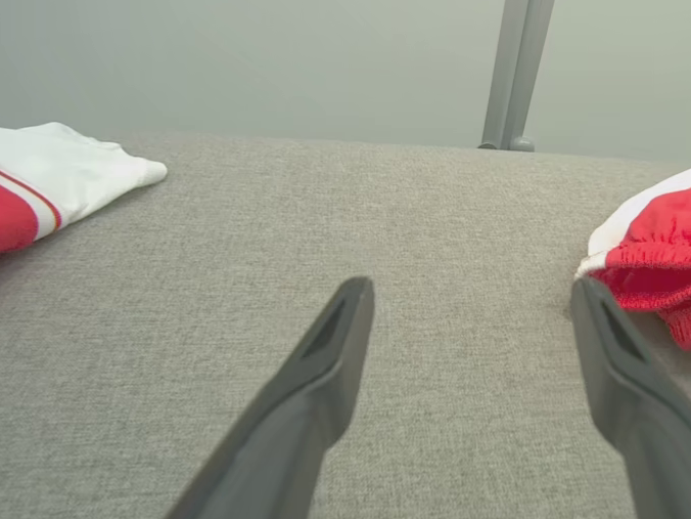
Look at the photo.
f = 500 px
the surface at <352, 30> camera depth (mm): 648
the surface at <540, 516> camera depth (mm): 159
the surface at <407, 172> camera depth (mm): 358
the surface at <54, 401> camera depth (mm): 205
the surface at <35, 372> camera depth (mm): 217
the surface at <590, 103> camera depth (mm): 699
